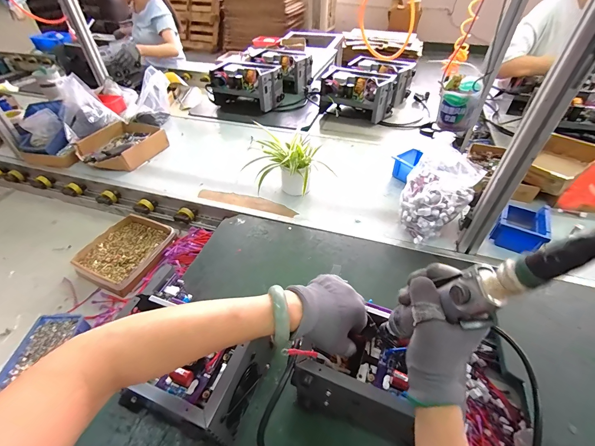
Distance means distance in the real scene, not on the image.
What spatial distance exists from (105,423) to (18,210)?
0.89 meters

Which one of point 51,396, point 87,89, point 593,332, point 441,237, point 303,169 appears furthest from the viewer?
point 87,89

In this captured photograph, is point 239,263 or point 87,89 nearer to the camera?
point 239,263

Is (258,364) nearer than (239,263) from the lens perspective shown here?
Yes

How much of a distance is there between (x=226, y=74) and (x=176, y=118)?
0.30 m

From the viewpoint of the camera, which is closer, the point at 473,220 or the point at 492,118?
the point at 473,220

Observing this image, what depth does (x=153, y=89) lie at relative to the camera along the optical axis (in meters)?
1.23

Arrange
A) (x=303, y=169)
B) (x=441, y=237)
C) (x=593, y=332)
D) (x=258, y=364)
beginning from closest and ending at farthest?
(x=258, y=364), (x=593, y=332), (x=441, y=237), (x=303, y=169)

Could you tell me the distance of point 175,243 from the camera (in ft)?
2.69

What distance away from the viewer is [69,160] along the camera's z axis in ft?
3.45

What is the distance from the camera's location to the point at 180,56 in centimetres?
201.2

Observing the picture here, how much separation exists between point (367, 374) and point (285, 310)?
0.17 metres

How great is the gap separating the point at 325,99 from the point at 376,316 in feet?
3.54

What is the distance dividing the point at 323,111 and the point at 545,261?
1238mm

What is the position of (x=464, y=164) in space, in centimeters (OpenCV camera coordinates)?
(38.6, -13.5, 66.9)

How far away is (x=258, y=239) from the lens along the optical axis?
0.76 m

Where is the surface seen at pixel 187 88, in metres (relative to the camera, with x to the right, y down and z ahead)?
(-0.666, -0.813, 1.748)

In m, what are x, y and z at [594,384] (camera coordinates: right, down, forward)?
(0.508, 0.275, 0.494)

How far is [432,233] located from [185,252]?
659mm

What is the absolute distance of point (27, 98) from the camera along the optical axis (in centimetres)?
149.8

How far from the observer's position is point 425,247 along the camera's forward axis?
70.6cm

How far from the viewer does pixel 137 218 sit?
0.89 metres

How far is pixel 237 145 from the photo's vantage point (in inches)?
45.61
